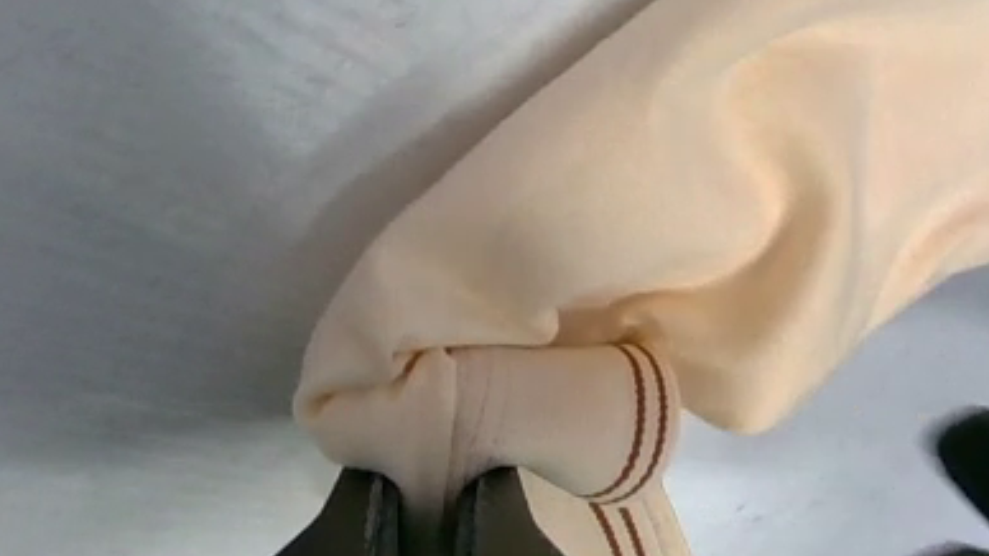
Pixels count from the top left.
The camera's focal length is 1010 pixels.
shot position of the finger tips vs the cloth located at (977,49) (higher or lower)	lower
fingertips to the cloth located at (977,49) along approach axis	4.8 cm
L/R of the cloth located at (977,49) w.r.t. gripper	right
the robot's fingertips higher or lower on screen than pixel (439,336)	lower
